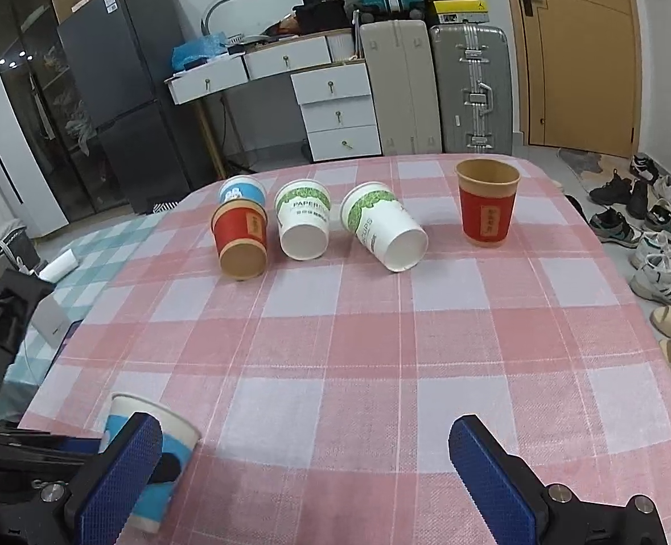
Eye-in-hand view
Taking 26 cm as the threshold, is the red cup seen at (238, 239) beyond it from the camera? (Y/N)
Y

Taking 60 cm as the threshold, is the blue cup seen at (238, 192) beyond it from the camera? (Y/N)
N

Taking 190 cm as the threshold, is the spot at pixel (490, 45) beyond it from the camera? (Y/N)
N

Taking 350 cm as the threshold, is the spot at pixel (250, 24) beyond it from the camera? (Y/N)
N

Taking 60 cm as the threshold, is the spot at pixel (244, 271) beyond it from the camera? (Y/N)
N

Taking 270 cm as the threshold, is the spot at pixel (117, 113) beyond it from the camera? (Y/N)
N

